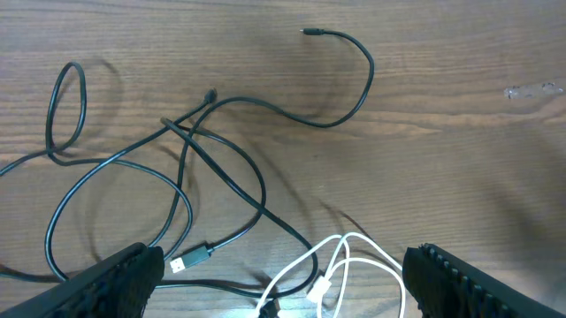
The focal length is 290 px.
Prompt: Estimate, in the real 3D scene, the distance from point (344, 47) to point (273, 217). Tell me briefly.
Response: The distance is about 233 millimetres.

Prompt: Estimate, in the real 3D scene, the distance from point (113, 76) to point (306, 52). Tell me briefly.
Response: The distance is about 236 millimetres.

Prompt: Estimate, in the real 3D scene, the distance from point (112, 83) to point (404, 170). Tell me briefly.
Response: The distance is about 360 millimetres.

